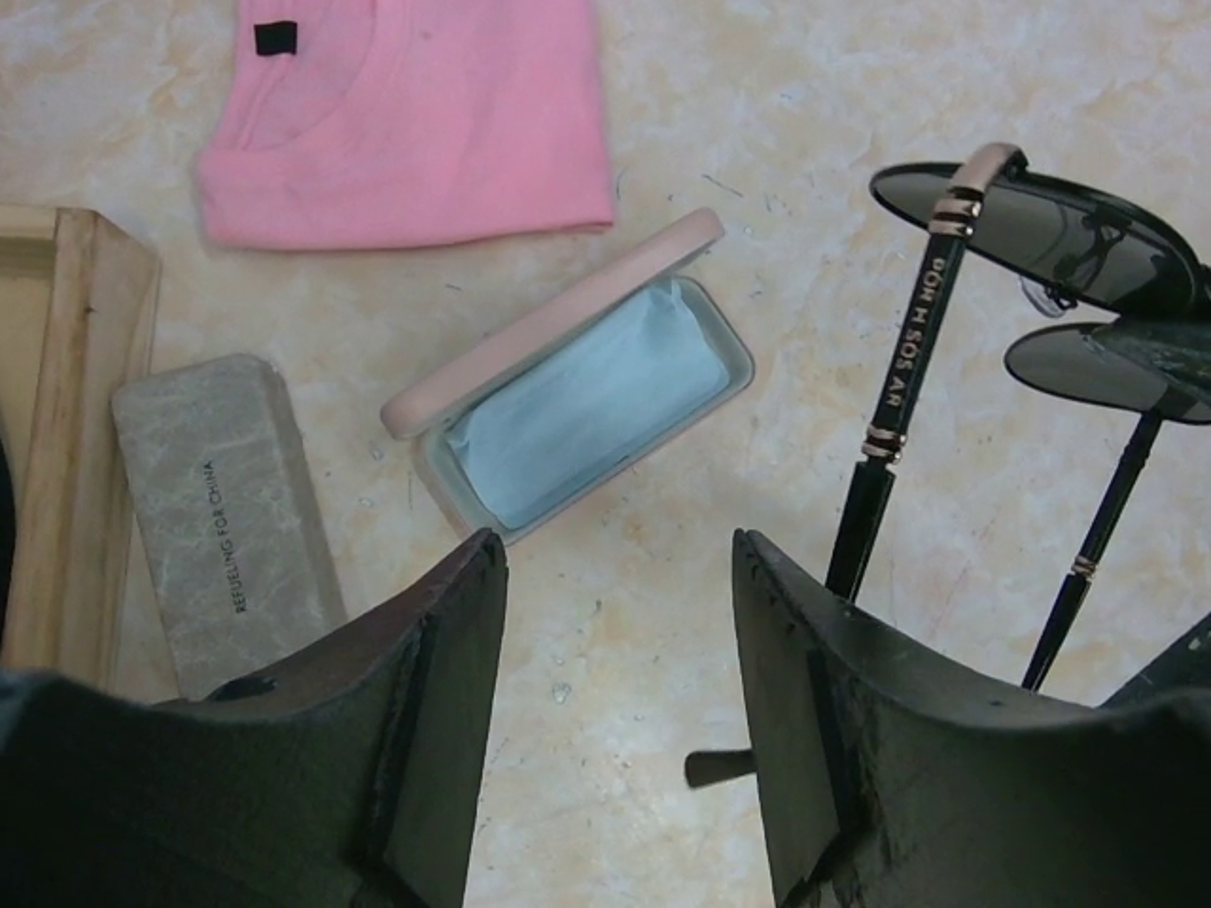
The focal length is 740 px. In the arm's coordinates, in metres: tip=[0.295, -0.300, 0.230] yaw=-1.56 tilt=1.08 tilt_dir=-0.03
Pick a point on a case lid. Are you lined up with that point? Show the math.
Case lid: at (519, 345)
Where the gripper would land if lowered vertically: (598, 584)
Error right in the picture ≈ -0.032 m
Error up in the picture ≈ 0.089 m
Picture right, in the arm's axes = (cos(yaw), sin(yaw)) = (cos(-1.56), sin(-1.56)) = (0.011, -1.000)
Picture up, in the arm's axes = (-sin(yaw), cos(yaw)) = (1.000, 0.011)
Move = error right × picture right + error up × picture up = -0.032 × (0.011, -1.000) + 0.089 × (1.000, 0.011) = (0.089, 0.033) m
Target = tip + move = (0.295, -0.300) + (0.089, 0.033) = (0.384, -0.267) m
Distance to move = √(0.089² + 0.033²) = 0.095 m
Lined up (within 0.02 m)? 0.095 ≥ 0.02, so no
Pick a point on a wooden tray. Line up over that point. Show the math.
Wooden tray: at (78, 282)
Where the gripper would land if lowered vertically: (598, 584)
Error right in the picture ≈ -0.220 m
Error up in the picture ≈ 0.122 m
Picture right, in the arm's axes = (cos(yaw), sin(yaw)) = (cos(-1.56), sin(-1.56)) = (0.011, -1.000)
Picture up, in the arm's axes = (-sin(yaw), cos(yaw)) = (1.000, 0.011)
Move = error right × picture right + error up × picture up = -0.220 × (0.011, -1.000) + 0.122 × (1.000, 0.011) = (0.120, 0.221) m
Target = tip + move = (0.295, -0.300) + (0.120, 0.221) = (0.415, -0.079) m
Distance to move = √(0.120² + 0.221²) = 0.251 m
Lined up already (within 0.02 m)? 0.251 ≥ 0.02, so no
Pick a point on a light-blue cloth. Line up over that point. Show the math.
Light-blue cloth: at (640, 369)
Where the gripper would land if lowered vertically: (598, 584)
Error right in the picture ≈ 0.020 m
Error up in the picture ≈ 0.105 m
Picture right, in the arm's axes = (cos(yaw), sin(yaw)) = (cos(-1.56), sin(-1.56)) = (0.011, -1.000)
Picture up, in the arm's axes = (-sin(yaw), cos(yaw)) = (1.000, 0.011)
Move = error right × picture right + error up × picture up = 0.020 × (0.011, -1.000) + 0.105 × (1.000, 0.011) = (0.105, -0.019) m
Target = tip + move = (0.295, -0.300) + (0.105, -0.019) = (0.400, -0.319) m
Distance to move = √(0.105² + (-0.019)²) = 0.107 m
Lined up already (within 0.02 m)? 0.107 ≥ 0.02, so no
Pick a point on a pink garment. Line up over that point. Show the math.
Pink garment: at (422, 122)
Where the gripper would land if lowered vertically: (598, 584)
Error right in the picture ≈ -0.088 m
Error up in the picture ≈ 0.224 m
Picture right, in the arm's axes = (cos(yaw), sin(yaw)) = (cos(-1.56), sin(-1.56)) = (0.011, -1.000)
Picture up, in the arm's axes = (-sin(yaw), cos(yaw)) = (1.000, 0.011)
Move = error right × picture right + error up × picture up = -0.088 × (0.011, -1.000) + 0.224 × (1.000, 0.011) = (0.223, 0.090) m
Target = tip + move = (0.295, -0.300) + (0.223, 0.090) = (0.518, -0.210) m
Distance to move = √(0.223² + 0.090²) = 0.240 m
Lined up already (within 0.02 m)? 0.240 ≥ 0.02, so no
